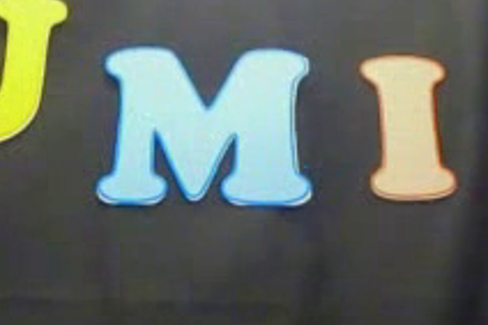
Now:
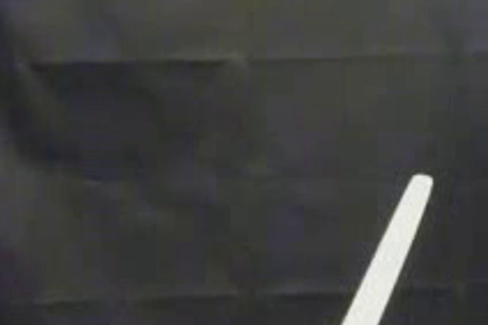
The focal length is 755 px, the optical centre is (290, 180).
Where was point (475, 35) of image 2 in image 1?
[131, 286]
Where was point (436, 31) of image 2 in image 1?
[96, 280]
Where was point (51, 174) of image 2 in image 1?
out of view
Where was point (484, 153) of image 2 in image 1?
out of view
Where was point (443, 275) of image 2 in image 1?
out of view
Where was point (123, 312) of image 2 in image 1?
out of view
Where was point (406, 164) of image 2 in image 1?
out of view
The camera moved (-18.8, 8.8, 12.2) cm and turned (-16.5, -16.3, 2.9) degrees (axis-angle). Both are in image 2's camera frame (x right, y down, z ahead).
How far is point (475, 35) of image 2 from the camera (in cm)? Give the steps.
Same point in image 1: (131, 286)
Lens distortion: too large to triangulate
Estimated depth ≈ 108.1 cm
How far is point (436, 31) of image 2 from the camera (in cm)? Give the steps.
Same point in image 1: (96, 280)
Lens distortion: too large to triangulate
Estimated depth ≈ 108.7 cm
